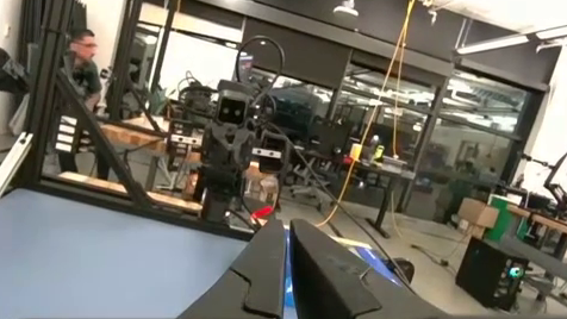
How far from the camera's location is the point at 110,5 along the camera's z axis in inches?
143.86

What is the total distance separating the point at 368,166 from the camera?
12.928ft

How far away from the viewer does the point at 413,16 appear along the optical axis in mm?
4400

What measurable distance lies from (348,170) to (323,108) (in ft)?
2.64

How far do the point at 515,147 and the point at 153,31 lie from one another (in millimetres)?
4436

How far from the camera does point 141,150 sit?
5.465 ft

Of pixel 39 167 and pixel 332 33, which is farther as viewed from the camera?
pixel 332 33

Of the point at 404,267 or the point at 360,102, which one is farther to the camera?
the point at 360,102

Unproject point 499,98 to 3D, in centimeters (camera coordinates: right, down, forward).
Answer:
(264.1, -74.6, 497.1)

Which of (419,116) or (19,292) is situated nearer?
(19,292)

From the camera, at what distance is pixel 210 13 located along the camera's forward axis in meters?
4.10

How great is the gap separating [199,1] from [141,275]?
4.04 metres

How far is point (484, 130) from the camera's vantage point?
5.00 meters

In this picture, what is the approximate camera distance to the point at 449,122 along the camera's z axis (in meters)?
4.92

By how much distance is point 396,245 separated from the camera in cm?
379.8

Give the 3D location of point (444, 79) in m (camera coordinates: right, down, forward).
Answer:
(1.853, -0.922, 4.660)

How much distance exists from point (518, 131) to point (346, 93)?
2.31 meters

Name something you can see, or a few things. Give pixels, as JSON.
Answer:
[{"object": "person", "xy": [83, 49]}]
